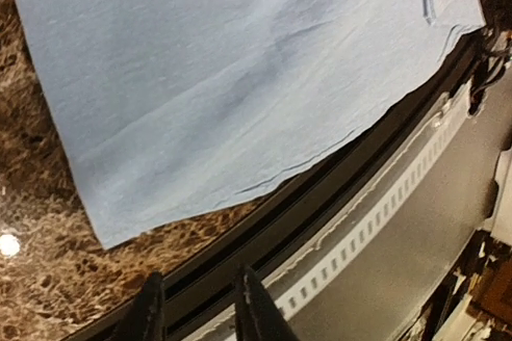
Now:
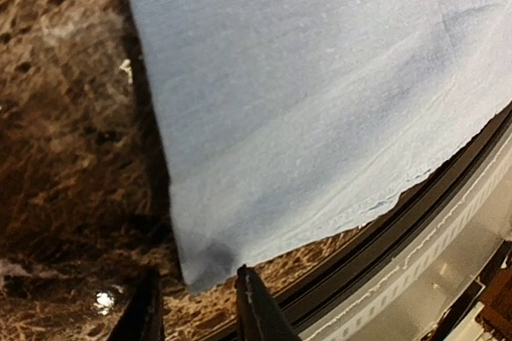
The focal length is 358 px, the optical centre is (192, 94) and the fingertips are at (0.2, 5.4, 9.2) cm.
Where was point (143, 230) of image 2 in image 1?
[64, 199]
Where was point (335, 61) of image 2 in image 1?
[169, 85]
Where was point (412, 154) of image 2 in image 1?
[280, 147]
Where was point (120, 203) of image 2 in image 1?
[47, 180]
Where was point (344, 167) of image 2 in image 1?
[200, 156]
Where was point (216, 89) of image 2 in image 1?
[88, 107]
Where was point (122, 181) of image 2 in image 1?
[46, 165]
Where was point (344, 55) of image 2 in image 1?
[176, 80]
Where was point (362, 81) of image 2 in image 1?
[204, 95]
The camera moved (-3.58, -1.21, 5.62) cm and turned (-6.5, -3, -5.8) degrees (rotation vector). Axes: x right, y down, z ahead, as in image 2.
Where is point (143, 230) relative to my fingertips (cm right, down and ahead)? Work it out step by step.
In image 1: (64, 199)
Lens distortion: large, but it mostly cancels out here
Without the rotation = (64, 199) rotated by (6.5, 3, 5.8) degrees = (80, 143)
Disparity in y = 143 - 230 = -87 px
Pixels from centre = 143 - 94 = 49 px
Depth = (focal length × move down - pixels from centre × move ahead) / disparity = (358 × (-1.21) - 49 × 5.62) / (-87) = (-433.18 - 275.38) / (-87) = -708.56 / (-87) = 8.1 cm
Right of the camera ≈ -1.2 cm
Down from the camera ≈ 3.3 cm
From the fingertips = (right, down, depth) - fingertips = (-1.2, 3.3, 8.1) - (0.2, 5.4, 9.2) = (-1.4, -2.1, -1.1) cm
Between the fingers? no
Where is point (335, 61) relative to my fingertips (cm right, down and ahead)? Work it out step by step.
In image 1: (169, 85)
Lens distortion: small
Without the rotation = (169, 85) rotated by (6.5, 3, 5.8) degrees = (191, 43)
Disparity in x = 191 - 335 = -144 px
Pixels from centre = 191 - 192 = -1 px
Depth = (focal length × move right - pixels from centre × move ahead) / disparity = (358 × (-3.58) - (-1) × 5.62) / (-144) = (-1281.64 - (-5.62)) / (-144) = -1276.02 / (-144) = 8.9 cm
Right of the camera ≈ 3.7 cm
Down from the camera ≈ -0.9 cm
From the fingertips = (right, down, depth) - fingertips = (3.7, -0.9, 8.9) - (0.2, 5.4, 9.2) = (3.5, -6.3, -0.3) cm
Between the fingers? no
